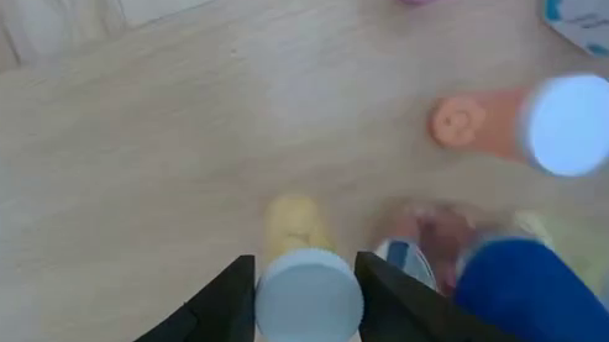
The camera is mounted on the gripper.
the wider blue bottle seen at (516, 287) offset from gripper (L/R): 53 mm right
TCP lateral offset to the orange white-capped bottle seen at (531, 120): 59 mm right
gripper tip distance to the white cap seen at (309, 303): 19 mm
